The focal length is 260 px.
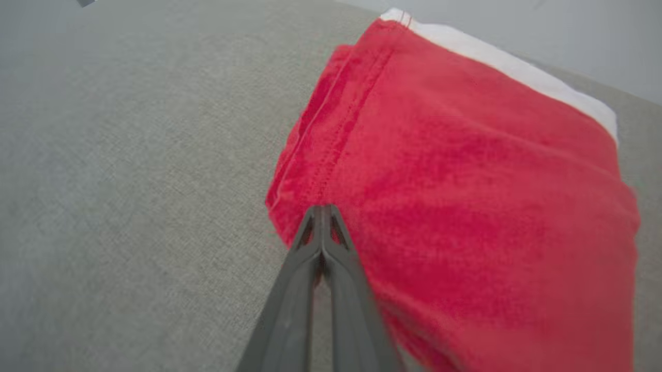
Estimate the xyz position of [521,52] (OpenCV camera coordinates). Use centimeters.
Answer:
(17.9, -14.3, 23.1)

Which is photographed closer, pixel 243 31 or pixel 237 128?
pixel 237 128

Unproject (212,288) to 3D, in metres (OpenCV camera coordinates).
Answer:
(-0.059, 0.042, 0.126)

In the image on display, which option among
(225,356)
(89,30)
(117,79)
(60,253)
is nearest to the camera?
(225,356)

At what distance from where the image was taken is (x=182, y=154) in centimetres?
16.4

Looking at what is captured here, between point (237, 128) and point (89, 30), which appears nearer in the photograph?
point (237, 128)

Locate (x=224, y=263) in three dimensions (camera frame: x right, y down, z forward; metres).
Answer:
(-0.055, 0.030, 0.130)

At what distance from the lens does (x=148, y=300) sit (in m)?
0.128

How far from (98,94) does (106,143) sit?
0.066m

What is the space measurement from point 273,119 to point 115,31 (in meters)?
0.251

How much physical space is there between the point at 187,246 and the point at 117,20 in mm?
318

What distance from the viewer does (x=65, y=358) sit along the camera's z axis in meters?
0.124

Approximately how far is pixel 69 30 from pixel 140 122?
0.252m

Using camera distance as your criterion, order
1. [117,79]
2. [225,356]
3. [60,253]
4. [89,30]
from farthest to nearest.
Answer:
1. [89,30]
2. [117,79]
3. [60,253]
4. [225,356]

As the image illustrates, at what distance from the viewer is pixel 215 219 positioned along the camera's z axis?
0.463ft

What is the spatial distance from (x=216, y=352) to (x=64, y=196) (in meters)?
0.154

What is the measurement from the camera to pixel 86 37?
0.865 feet

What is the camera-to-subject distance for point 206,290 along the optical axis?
0.126 meters

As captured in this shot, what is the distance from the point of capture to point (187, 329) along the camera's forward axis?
0.394 ft

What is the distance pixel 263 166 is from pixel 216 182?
0.097ft

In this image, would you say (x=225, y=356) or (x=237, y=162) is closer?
(x=225, y=356)

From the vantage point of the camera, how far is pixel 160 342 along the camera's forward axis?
0.392 feet

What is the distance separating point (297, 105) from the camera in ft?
0.573
